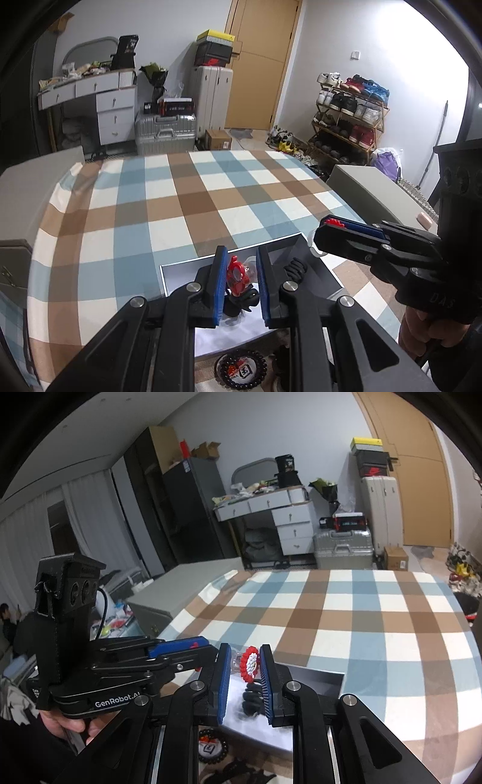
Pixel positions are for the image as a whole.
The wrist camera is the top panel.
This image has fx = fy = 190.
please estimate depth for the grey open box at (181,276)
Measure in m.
0.188 meters
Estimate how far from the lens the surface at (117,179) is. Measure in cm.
35.5 centimeters
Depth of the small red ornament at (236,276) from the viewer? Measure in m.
0.120 meters
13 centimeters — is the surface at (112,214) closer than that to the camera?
no
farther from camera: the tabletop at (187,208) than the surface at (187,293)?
yes
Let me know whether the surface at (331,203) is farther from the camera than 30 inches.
no
